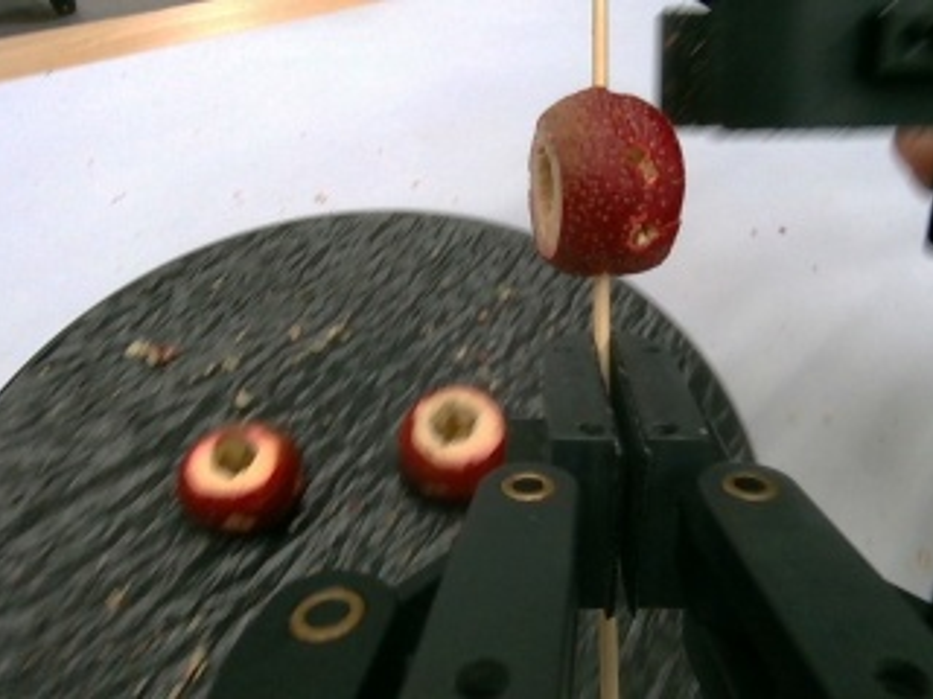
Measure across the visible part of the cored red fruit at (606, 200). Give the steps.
Real size ≈ 2.3 cm
Endpoints: (606, 91), (606, 272)
Apparent size = 272 - 91 = 181 px
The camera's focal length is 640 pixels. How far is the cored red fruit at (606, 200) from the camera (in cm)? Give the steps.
Distance from the camera = focal length × real size / apparent size = 640 × 2.3 / 181 = 8.1 cm
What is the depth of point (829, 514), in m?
0.199
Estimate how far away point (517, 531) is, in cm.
6.4
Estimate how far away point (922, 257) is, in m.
0.292
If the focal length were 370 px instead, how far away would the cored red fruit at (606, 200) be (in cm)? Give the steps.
Distance from the camera = focal length × real size / apparent size = 370 × 2.3 / 181 = 4.7 cm
